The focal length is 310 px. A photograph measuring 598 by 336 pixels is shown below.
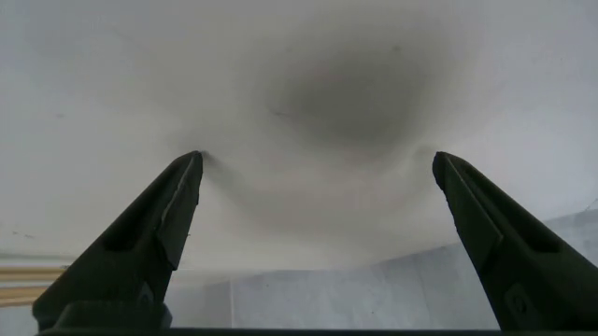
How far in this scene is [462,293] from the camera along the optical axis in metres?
0.596

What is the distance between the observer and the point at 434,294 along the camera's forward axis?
0.626 m

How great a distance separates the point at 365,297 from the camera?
707 millimetres

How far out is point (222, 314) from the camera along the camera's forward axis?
849mm

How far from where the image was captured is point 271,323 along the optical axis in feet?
2.722
